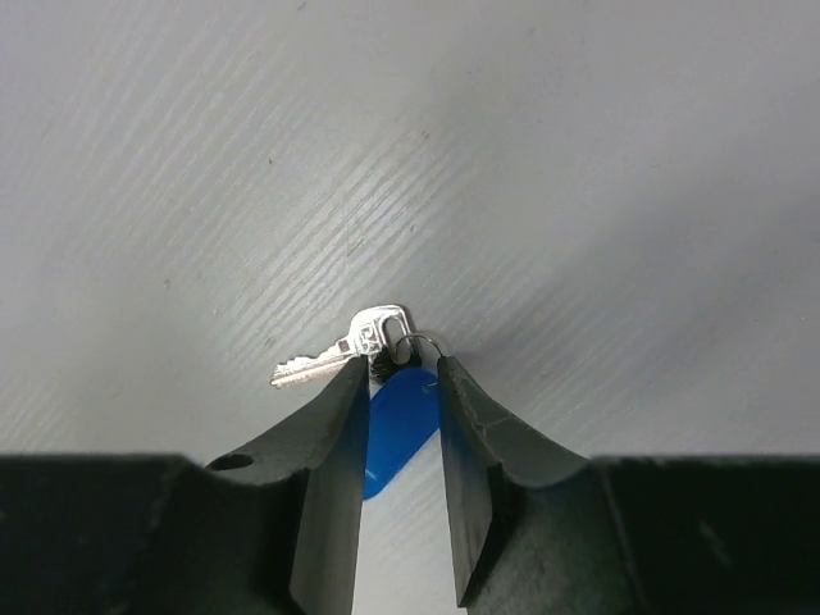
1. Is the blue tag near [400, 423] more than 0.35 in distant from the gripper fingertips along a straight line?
yes
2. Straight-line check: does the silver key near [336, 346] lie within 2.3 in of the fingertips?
yes
